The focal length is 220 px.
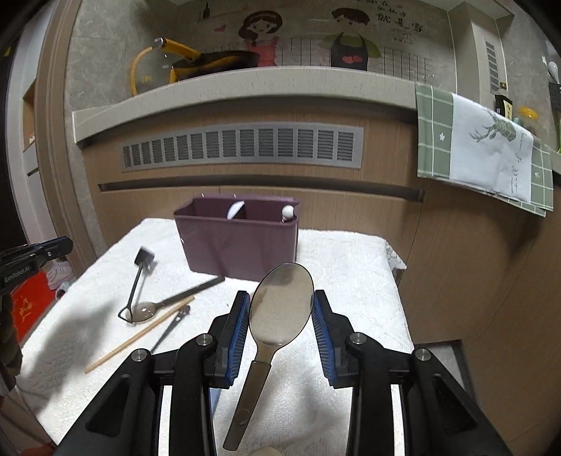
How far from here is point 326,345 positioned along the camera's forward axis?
77 millimetres

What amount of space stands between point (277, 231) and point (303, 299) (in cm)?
16.3

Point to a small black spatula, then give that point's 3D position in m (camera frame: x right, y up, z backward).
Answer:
[144,257], at (-0.230, -0.047, -0.323)

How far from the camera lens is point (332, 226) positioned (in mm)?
463

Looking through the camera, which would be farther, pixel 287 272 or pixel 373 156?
pixel 373 156

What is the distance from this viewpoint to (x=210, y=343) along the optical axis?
0.07m

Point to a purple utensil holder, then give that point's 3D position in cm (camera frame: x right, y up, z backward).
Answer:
[239,240], at (-5.6, -1.7, -30.0)

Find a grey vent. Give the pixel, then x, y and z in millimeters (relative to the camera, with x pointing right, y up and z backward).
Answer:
[242, 146], at (-74, 162, -416)

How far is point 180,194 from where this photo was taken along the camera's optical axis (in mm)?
489

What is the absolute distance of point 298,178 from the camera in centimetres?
43.4

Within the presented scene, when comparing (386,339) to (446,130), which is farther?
(446,130)

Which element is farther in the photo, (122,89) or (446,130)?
(122,89)

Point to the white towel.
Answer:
(354, 269)

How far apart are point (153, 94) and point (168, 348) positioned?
1.569ft

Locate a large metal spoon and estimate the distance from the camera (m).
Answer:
(282, 305), 0.123 m

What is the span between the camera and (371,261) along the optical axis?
368mm

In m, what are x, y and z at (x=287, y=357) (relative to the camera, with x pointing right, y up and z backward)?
(0.007, -0.143, -0.217)

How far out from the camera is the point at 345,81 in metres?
0.31

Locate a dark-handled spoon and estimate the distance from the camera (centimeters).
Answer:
[166,305], 27.8 centimeters

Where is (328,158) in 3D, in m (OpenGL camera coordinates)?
(0.090, 0.133, -0.401)

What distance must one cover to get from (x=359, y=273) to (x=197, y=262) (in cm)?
26.6

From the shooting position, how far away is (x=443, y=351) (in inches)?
24.78

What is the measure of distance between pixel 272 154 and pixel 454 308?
69.0 cm
